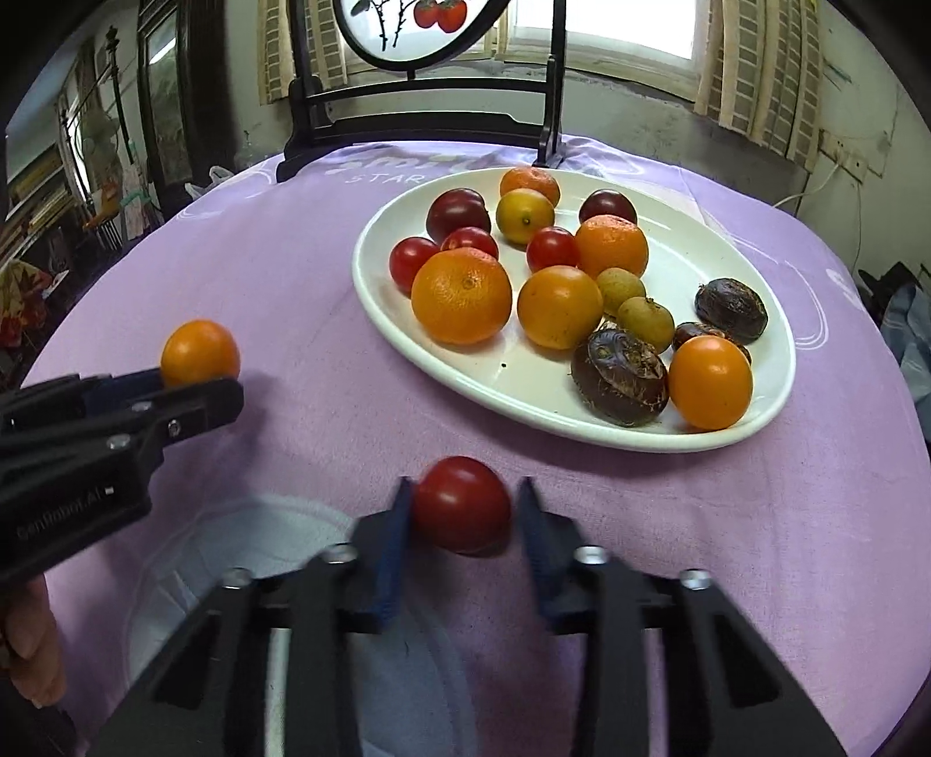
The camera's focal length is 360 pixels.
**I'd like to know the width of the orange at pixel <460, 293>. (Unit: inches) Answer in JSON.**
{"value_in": 1.6}

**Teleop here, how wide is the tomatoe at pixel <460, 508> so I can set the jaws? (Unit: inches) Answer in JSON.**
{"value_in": 1.2}

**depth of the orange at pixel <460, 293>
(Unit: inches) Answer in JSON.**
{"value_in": 5.4}

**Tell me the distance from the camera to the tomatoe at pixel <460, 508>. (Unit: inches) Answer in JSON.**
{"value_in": 3.9}

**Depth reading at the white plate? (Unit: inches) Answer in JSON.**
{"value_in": 5.9}

